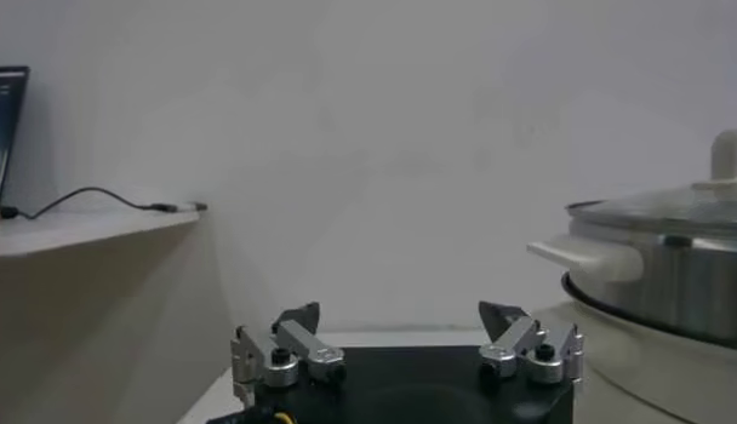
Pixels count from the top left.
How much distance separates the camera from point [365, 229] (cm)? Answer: I'd say 65.7 centimeters.
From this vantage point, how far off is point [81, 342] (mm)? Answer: Looks like 701 millimeters.
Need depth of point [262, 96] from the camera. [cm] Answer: Around 65.6 centimeters.
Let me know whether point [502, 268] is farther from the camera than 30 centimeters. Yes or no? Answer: Yes.
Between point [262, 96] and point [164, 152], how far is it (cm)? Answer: About 19.1 centimeters apart.
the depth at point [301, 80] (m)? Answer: Its depth is about 0.650 meters.
